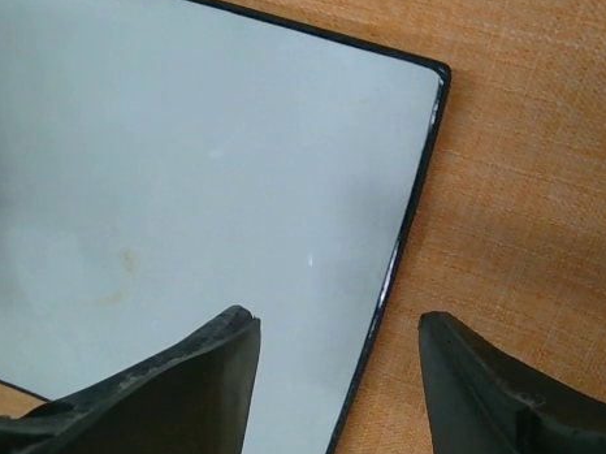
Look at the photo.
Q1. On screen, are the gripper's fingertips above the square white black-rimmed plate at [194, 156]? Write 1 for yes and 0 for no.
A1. 0

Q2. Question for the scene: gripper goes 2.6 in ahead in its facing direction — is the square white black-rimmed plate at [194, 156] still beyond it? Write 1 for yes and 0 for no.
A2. 1

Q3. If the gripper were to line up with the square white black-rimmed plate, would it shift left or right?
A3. left

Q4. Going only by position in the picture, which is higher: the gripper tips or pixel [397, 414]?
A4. the gripper tips

